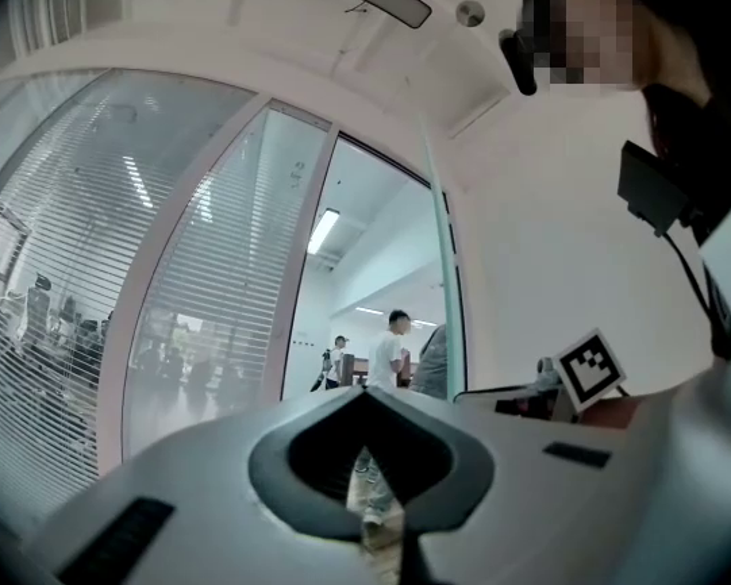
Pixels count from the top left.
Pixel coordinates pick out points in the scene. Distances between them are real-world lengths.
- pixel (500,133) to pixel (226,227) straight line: 233 cm
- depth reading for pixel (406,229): 262 cm
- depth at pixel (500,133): 141 cm
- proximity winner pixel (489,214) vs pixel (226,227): pixel (226,227)
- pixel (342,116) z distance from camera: 106 cm
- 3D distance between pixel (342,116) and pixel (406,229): 173 cm
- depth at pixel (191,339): 47 cm
